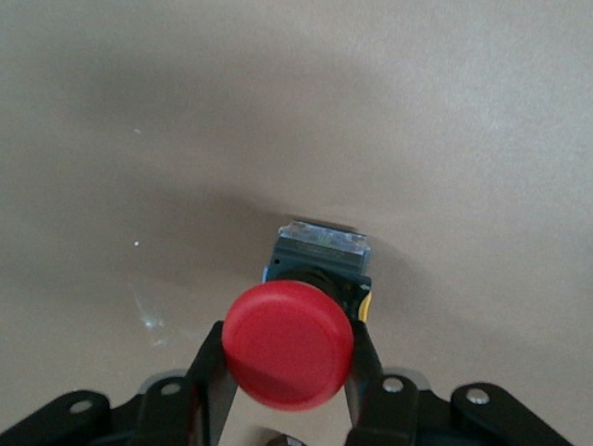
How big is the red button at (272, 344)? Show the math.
Physical size ≈ 3.7 cm
Endpoints: (223, 344), (352, 344)
Size in pixels = 352 - 223 = 129 px
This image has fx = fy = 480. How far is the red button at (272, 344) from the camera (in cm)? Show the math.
Depth = focal length * physical size / size in pixels = 480 * 3.7 / 129 = 13.8 cm
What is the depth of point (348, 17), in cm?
19.7
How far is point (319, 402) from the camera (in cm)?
13.9
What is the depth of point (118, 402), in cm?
23.9
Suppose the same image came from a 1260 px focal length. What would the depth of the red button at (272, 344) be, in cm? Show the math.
Depth = focal length * physical size / size in pixels = 1260 * 3.7 / 129 = 36.1 cm
